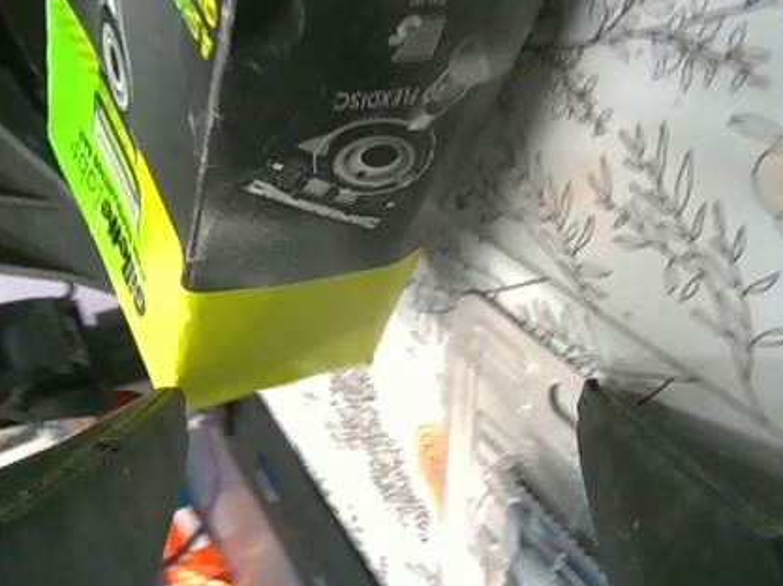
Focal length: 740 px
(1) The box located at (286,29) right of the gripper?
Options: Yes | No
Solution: No
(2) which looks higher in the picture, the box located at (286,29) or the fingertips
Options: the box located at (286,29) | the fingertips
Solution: the box located at (286,29)
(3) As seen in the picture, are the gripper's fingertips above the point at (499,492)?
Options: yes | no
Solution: yes
